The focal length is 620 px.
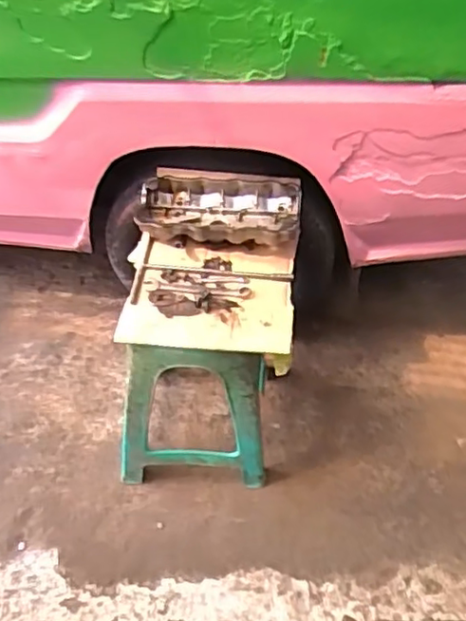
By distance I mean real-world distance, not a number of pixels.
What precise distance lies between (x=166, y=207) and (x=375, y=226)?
0.439 m

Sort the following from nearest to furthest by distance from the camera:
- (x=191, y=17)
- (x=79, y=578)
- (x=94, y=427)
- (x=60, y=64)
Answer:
(x=191, y=17)
(x=60, y=64)
(x=79, y=578)
(x=94, y=427)

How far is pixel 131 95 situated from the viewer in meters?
1.107

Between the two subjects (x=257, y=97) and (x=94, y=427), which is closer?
(x=257, y=97)

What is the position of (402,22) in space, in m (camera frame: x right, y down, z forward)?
(0.273, -0.462, 0.969)

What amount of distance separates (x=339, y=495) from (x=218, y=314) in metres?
0.556

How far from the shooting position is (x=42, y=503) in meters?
1.359

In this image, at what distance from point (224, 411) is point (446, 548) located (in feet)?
1.852

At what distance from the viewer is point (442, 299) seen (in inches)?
63.49

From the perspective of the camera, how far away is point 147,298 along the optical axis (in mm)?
1139

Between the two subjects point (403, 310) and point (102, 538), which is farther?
point (403, 310)

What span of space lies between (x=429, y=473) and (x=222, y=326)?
66.3 cm

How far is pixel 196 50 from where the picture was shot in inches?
40.56

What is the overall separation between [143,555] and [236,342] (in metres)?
0.541

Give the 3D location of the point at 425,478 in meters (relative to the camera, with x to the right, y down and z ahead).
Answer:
(0.435, 0.377, 1.421)

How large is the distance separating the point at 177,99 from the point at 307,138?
9.82 inches

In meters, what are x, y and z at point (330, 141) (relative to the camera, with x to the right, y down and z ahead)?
(0.180, -0.311, 1.123)

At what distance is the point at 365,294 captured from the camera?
1563 mm

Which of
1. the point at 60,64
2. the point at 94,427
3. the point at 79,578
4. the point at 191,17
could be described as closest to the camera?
the point at 191,17

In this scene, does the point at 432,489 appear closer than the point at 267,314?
No

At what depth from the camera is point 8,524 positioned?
1334 mm

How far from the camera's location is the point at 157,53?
3.461 ft

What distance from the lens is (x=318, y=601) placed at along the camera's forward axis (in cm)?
126.7
